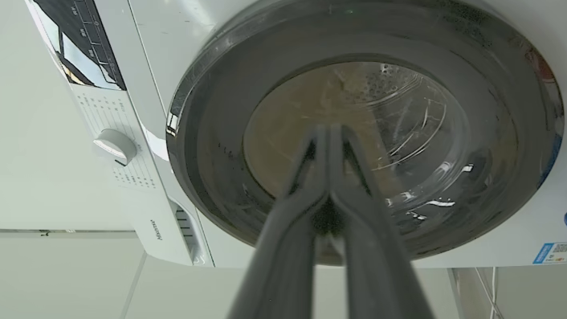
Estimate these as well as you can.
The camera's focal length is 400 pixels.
- Euclidean the door located at (423, 110)–the surface at (182, 25): 33 centimetres
- depth reading for the surface at (182, 25): 43 centimetres
- Euclidean distance the surface at (307, 13) to the surface at (292, 125): 22 centimetres
- the surface at (307, 13) depth (from camera): 35 centimetres
- distance from the surface at (56, 110) to the surface at (51, 100): 3 centimetres
